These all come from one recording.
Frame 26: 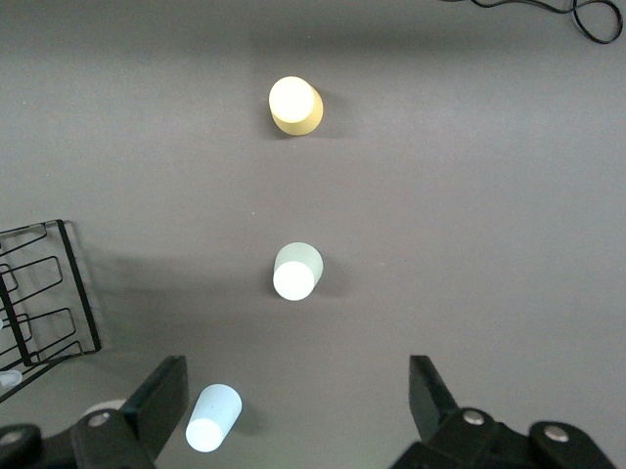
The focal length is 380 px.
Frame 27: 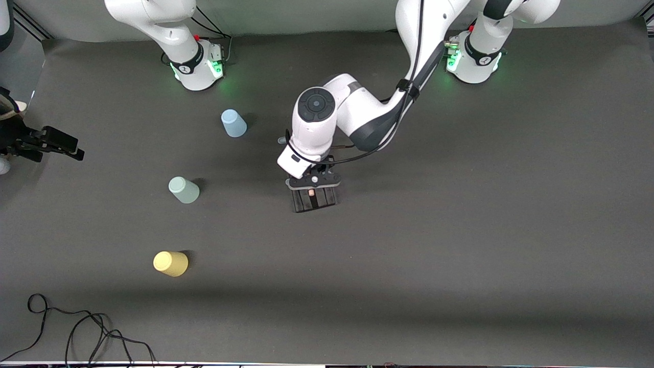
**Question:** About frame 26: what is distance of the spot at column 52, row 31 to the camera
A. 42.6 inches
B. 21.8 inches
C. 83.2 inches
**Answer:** B. 21.8 inches

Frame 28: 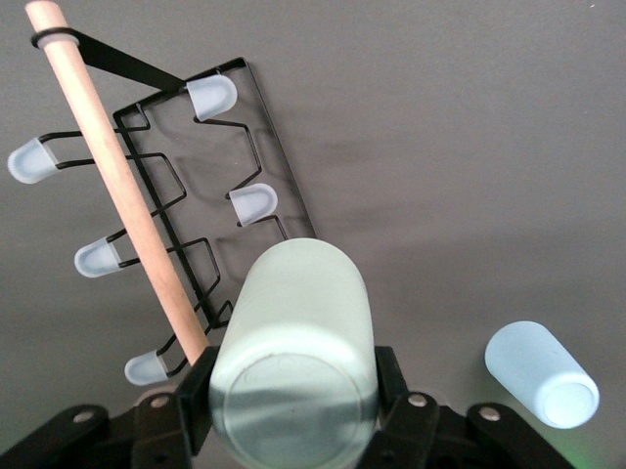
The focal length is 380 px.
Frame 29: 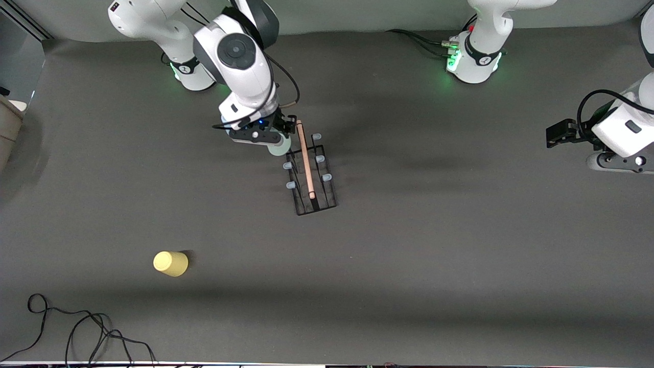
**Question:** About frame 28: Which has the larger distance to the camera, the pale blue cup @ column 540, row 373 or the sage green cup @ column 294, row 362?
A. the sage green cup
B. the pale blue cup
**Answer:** B. the pale blue cup

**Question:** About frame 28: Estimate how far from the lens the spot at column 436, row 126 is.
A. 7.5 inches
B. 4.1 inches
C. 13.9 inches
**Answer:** C. 13.9 inches

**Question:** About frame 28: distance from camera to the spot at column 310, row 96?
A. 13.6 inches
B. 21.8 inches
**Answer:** A. 13.6 inches

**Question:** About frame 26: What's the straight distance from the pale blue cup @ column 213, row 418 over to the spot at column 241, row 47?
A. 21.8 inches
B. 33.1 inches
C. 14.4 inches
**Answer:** A. 21.8 inches

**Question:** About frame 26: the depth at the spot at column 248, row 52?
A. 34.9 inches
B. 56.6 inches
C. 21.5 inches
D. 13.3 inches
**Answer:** C. 21.5 inches

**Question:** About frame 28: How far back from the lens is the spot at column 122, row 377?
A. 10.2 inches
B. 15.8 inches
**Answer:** B. 15.8 inches

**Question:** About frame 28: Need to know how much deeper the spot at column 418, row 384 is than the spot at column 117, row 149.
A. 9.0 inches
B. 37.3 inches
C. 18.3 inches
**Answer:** A. 9.0 inches

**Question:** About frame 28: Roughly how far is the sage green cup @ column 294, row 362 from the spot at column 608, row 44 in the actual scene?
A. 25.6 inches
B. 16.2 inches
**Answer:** B. 16.2 inches

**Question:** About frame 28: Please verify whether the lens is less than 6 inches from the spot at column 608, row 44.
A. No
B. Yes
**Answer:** A. No

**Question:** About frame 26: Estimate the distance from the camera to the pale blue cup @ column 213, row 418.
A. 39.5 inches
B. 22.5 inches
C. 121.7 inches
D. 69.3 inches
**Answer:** B. 22.5 inches

